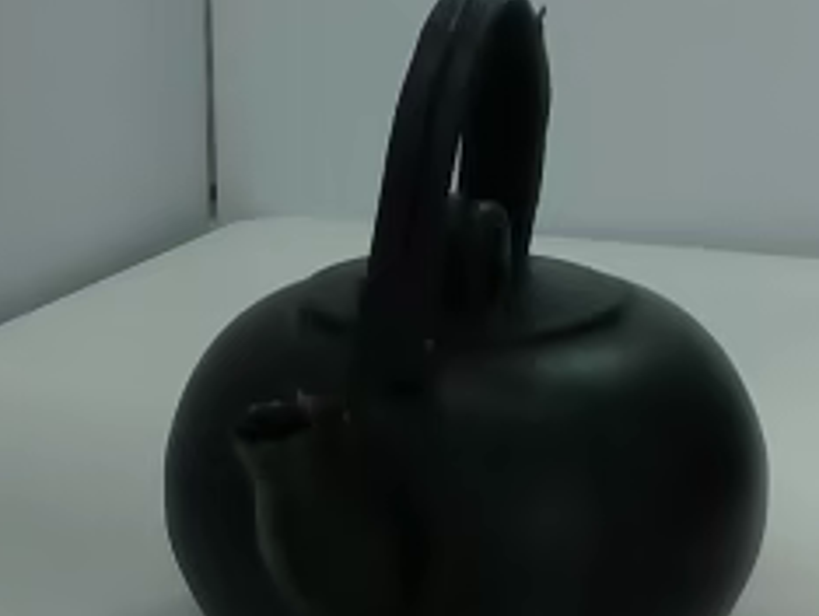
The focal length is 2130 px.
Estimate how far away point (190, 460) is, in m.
0.461
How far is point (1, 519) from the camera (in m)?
0.596
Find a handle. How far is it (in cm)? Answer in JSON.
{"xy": [477, 89], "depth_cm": 43.6}
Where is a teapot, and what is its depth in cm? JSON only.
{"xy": [470, 470], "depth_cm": 41.8}
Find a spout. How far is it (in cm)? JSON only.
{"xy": [330, 540], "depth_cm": 39.7}
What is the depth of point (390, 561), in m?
0.409
